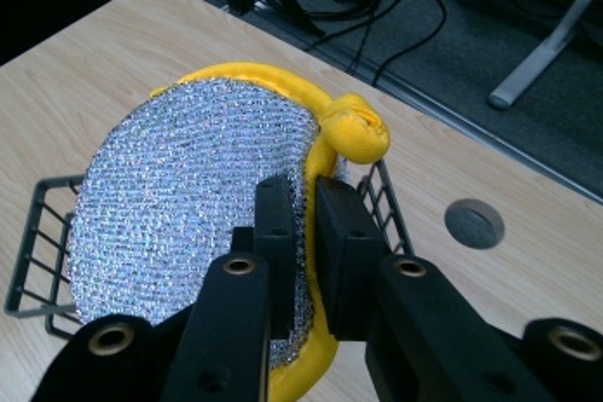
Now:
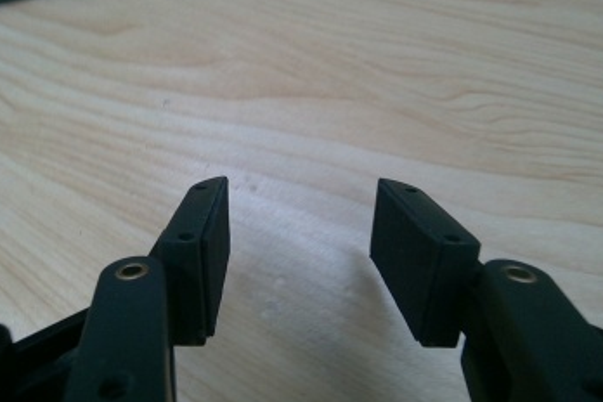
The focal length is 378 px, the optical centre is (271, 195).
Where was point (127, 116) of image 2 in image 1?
out of view
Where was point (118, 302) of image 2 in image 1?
on the gripper
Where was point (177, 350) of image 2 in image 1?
on the gripper
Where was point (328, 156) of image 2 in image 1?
out of view
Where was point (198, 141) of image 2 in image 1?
out of view
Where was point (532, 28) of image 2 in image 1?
out of view
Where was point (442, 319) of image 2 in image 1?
on the gripper
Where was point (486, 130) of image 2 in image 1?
out of view
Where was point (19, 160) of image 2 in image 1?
out of view
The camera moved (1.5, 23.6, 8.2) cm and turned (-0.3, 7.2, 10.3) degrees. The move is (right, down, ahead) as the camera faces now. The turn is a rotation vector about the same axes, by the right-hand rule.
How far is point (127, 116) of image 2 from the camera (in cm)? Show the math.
Match in image 1: out of view, so can't triangulate
Depth by eye ≈ 15.0 cm
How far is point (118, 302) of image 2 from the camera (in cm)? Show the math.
Match in image 1: it moves with the camera, so can't triangulate
Depth by eye ≈ 5.9 cm
